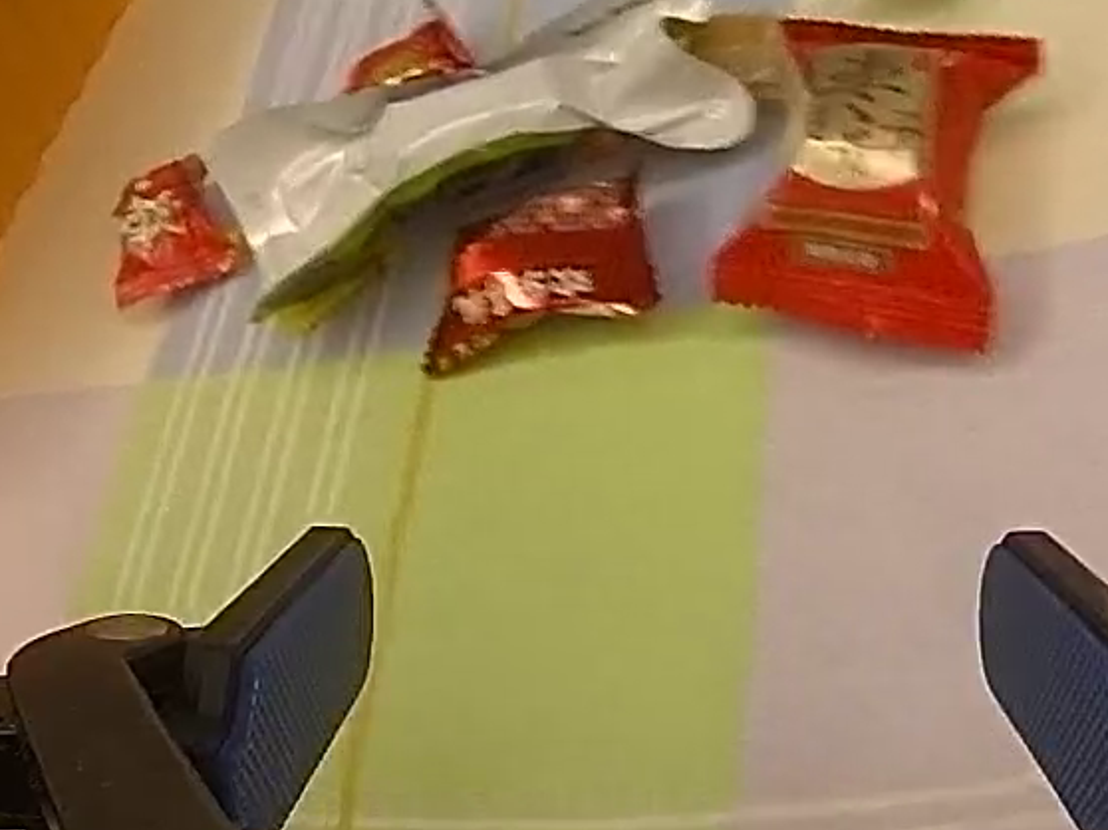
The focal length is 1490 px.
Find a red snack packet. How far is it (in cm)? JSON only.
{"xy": [858, 241], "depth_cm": 25.4}
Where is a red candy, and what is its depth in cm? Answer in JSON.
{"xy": [560, 251], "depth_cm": 28.5}
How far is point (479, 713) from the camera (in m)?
0.24
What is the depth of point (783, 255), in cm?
26.1
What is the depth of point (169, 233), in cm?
33.1
